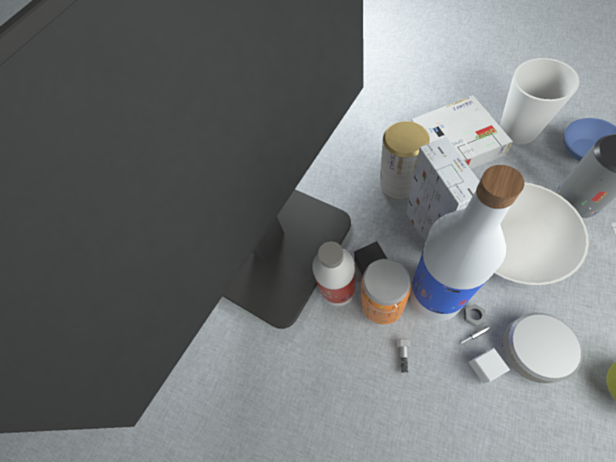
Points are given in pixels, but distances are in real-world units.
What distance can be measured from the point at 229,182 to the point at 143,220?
11.2 centimetres

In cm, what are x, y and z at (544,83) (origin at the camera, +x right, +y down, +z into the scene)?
(38.1, -23.8, 60.2)

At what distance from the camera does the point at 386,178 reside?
0.589 metres

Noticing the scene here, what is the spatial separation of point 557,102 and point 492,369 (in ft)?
1.281

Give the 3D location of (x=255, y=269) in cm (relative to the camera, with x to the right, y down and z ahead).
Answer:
(-8.4, 6.1, 59.6)

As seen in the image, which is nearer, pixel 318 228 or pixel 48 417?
pixel 48 417

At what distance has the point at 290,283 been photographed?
0.577 m

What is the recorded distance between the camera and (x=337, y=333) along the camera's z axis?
1.785 feet

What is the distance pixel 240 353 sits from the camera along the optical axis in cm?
55.0

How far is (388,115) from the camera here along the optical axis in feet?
2.334

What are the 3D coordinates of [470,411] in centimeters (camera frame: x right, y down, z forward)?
(20.9, 23.2, 47.8)

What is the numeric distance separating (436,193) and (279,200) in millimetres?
209

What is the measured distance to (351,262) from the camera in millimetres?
478

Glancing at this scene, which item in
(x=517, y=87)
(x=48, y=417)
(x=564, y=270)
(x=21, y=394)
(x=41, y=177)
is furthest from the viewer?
(x=517, y=87)

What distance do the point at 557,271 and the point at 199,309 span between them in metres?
0.488

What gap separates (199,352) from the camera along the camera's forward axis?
0.560 m

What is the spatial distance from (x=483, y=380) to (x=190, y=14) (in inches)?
20.28

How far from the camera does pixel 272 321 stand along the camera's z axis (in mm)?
555

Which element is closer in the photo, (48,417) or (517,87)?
(48,417)

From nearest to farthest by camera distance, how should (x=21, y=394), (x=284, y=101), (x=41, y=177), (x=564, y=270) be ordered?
(x=41, y=177)
(x=21, y=394)
(x=284, y=101)
(x=564, y=270)

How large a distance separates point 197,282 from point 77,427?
0.173 m

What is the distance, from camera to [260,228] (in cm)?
51.1

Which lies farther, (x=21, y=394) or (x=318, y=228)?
(x=318, y=228)
